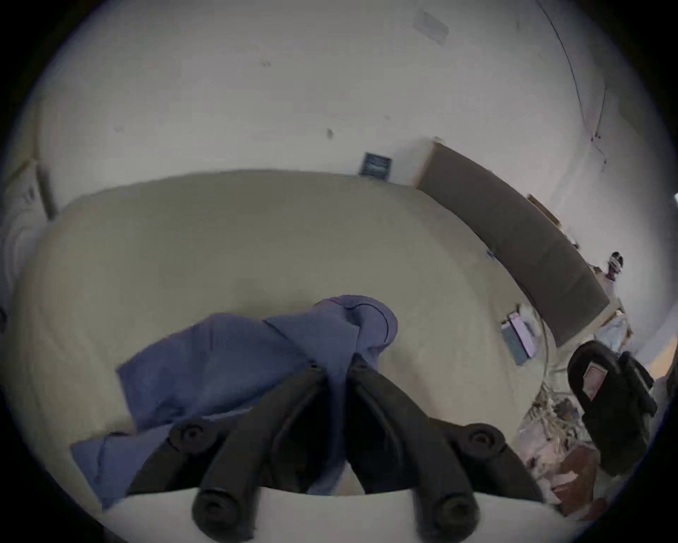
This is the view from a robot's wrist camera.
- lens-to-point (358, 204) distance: 66.1 centimetres
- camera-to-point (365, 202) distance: 68.9 centimetres
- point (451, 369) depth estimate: 31.6 centimetres
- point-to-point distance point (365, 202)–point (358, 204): 4.3 centimetres
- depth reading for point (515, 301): 50.7 centimetres
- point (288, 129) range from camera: 69.1 centimetres
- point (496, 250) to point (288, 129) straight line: 99.9 centimetres
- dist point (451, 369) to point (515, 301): 44.2 centimetres
